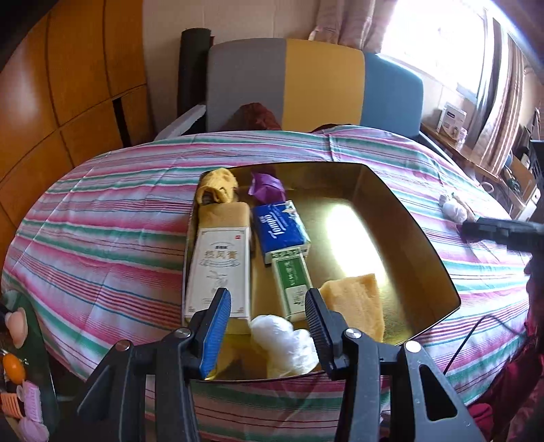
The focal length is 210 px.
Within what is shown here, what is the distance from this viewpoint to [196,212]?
24.9 centimetres

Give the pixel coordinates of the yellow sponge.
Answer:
(357, 303)

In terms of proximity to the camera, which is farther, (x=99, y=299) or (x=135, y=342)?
(x=99, y=299)

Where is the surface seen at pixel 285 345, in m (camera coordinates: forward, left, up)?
(0.149, -0.014, -0.086)

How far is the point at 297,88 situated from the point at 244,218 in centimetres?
86.3

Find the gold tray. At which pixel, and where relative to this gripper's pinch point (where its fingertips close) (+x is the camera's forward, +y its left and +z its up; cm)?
[378,199], offset (16.6, -17.8, 9.4)

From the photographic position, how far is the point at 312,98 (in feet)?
2.621

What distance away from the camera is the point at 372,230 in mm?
291

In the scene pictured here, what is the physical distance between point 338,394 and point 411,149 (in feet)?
1.965

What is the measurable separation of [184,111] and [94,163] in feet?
2.099

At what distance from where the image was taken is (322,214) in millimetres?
310

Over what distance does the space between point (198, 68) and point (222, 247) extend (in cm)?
108.5

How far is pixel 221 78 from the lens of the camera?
0.768m

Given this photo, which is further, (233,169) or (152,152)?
(152,152)

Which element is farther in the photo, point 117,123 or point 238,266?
point 117,123

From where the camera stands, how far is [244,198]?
0.991 ft

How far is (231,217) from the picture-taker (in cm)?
24.4

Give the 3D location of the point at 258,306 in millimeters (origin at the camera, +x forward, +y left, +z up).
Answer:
(214, 10, -74)

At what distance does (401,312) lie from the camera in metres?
0.202
